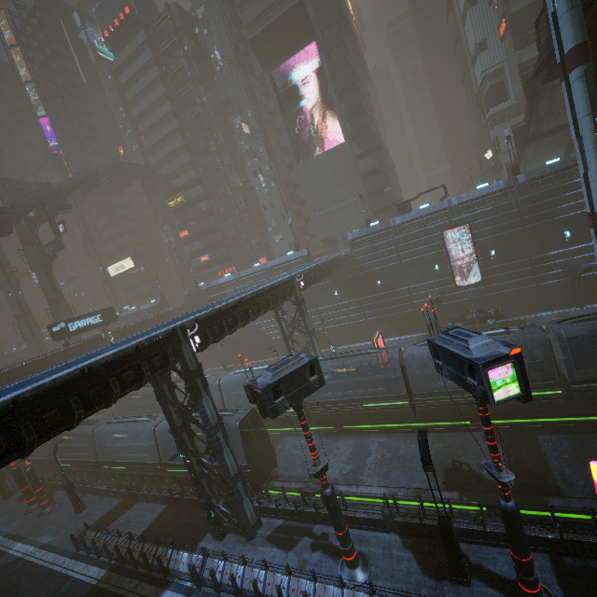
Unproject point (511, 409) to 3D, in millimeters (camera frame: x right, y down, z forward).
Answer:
(12875, 6734, 18031)

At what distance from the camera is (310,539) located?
14.7 m

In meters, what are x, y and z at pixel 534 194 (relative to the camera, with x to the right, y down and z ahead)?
(22.63, -9.95, 28.56)

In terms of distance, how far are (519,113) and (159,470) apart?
6204 cm

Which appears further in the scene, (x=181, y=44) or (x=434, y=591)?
(x=181, y=44)

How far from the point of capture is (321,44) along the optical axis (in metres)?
43.3

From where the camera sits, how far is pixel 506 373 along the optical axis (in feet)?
24.7

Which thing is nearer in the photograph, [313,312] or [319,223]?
[313,312]

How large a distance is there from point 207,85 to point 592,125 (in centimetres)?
5743

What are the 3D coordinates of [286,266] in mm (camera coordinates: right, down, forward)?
(-1621, -4474, 41500)

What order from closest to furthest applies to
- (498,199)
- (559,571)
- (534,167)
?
(559,571), (498,199), (534,167)

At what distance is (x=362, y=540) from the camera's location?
45.2 feet

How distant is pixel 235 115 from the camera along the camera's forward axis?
5175 centimetres

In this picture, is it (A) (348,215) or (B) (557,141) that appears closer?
(B) (557,141)

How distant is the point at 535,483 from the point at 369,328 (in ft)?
80.7

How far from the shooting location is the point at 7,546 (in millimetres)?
21953

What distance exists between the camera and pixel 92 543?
17.7 m

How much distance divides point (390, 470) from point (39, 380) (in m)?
18.6

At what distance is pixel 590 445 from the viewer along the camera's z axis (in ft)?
52.2

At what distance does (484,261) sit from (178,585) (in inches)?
1407

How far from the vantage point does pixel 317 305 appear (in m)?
40.9

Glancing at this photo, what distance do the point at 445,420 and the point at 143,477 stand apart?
2360 cm

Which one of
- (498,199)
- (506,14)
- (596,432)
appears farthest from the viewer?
(506,14)
